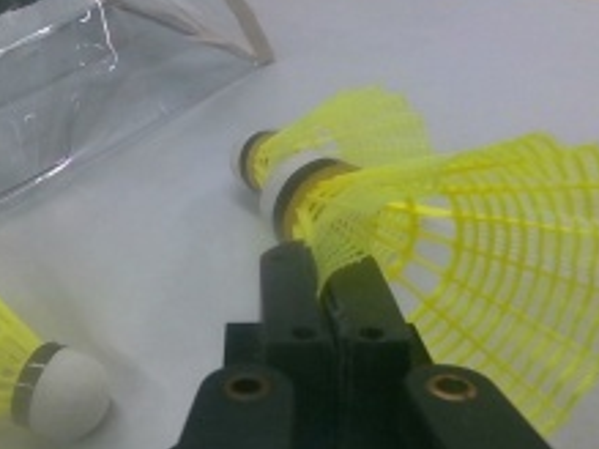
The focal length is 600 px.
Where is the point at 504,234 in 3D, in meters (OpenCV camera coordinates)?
(0.047, 0.002, 0.140)

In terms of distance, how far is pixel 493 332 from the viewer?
0.468 feet

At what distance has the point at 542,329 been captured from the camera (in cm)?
13.4

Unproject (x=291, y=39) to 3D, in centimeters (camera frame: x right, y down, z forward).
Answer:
(-0.6, -11.1, 36.6)

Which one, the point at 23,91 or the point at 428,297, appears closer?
the point at 428,297

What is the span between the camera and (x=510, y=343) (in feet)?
0.456

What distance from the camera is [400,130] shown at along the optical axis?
0.212 metres

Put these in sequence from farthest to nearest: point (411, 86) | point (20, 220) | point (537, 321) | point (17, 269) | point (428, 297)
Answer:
1. point (411, 86)
2. point (20, 220)
3. point (17, 269)
4. point (428, 297)
5. point (537, 321)

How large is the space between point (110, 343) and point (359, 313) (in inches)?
5.71

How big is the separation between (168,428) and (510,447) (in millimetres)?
137

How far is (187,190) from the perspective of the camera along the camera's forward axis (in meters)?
0.267

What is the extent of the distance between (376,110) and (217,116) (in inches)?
5.01

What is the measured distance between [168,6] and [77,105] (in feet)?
0.267

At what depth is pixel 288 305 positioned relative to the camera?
0.289ft

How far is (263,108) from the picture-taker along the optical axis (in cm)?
31.1

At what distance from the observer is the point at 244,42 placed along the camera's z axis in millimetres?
355

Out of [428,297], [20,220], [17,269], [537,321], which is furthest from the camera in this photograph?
[20,220]

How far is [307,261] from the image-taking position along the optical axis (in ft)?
0.358

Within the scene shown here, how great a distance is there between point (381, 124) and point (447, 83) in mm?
107

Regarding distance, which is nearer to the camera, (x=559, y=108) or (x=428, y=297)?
(x=428, y=297)

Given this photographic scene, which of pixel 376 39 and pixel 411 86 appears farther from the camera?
pixel 376 39

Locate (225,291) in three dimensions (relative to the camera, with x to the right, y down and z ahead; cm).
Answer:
(-2.7, 2.5, 21.6)

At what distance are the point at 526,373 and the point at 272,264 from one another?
0.226 feet
